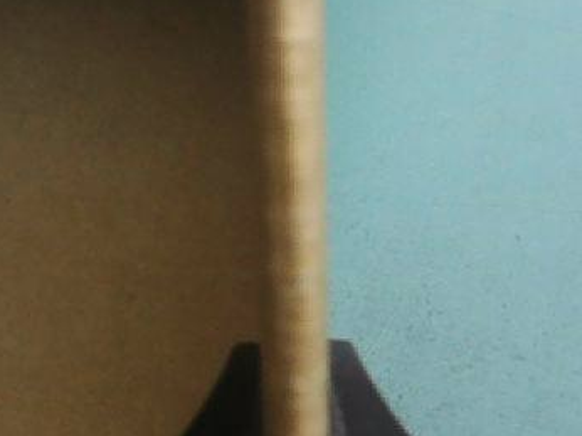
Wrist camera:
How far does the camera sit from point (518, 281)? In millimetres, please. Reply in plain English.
The depth of point (518, 281) is 464 mm.
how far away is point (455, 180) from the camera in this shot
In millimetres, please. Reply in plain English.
Along the camera's viewing axis, point (455, 180) is 495 mm out.
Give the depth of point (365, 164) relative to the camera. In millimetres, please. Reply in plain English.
From where the picture was taken, point (365, 164) is about 499 mm away.
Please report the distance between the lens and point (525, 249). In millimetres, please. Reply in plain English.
Point (525, 249) appears at a camera distance of 474 mm.
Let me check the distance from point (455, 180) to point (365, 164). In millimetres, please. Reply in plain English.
Taking depth into account, point (455, 180) and point (365, 164) are 54 mm apart.
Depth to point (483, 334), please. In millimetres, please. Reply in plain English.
Seen from the camera, point (483, 334) lies at a depth of 450 mm.
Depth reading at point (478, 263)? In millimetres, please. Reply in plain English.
The camera is separated from point (478, 263) by 469 mm.
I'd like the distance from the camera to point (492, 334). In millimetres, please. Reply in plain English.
Point (492, 334) sits 450 mm from the camera.
